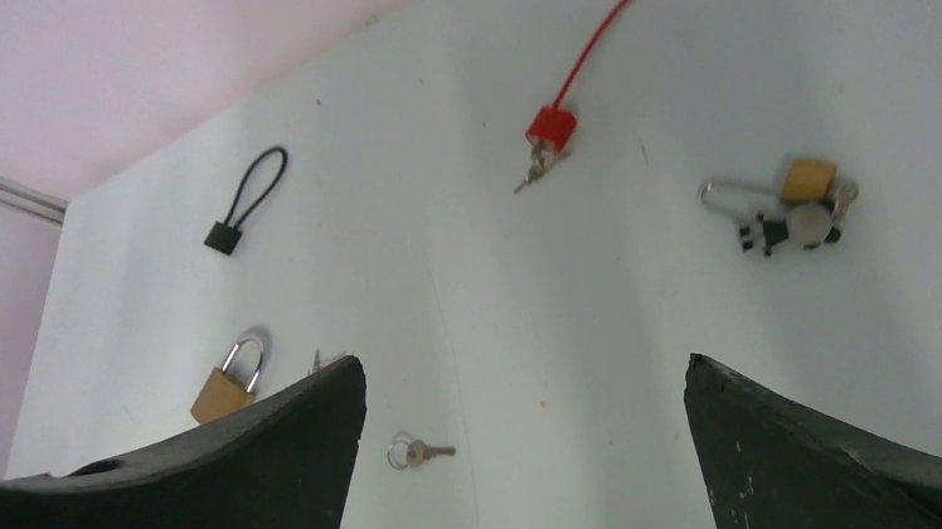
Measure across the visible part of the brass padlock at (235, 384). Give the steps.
Actual span ≈ 4.9 cm
Endpoints: (211, 370), (253, 394)
Span in the image = sqrt((253 - 211)^2 + (394 - 370)^2) = 48 px
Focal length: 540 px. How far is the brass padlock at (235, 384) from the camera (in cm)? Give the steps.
Distance from the camera = focal length * actual span / span in the image = 540 * 4.9 / 48 = 55.1 cm
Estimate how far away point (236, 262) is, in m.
0.599
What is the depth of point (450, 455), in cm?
41.2
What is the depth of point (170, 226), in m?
0.681
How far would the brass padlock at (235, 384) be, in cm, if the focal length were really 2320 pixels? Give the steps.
Distance from the camera = focal length * actual span / span in the image = 2320 * 4.9 / 48 = 236.8 cm
